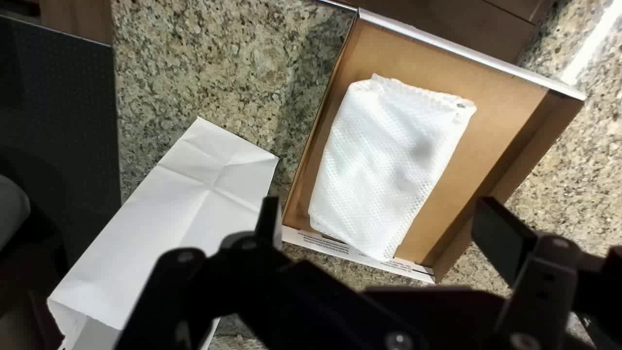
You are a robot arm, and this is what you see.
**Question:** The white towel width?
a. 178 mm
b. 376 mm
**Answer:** a

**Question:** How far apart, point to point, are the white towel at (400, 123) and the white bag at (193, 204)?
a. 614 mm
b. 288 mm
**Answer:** b

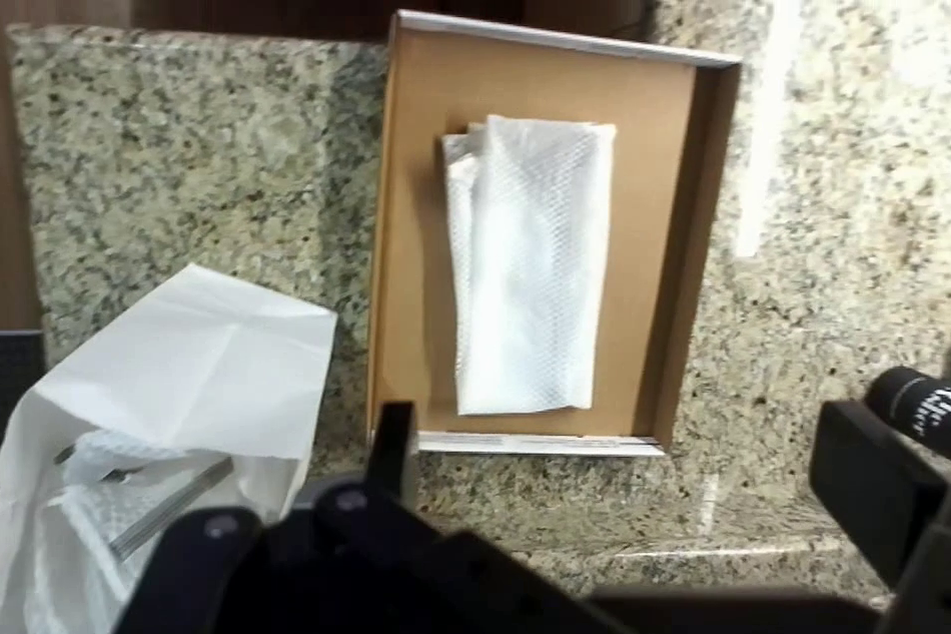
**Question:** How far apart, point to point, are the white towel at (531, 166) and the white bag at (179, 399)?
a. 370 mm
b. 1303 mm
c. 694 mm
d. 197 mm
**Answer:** a

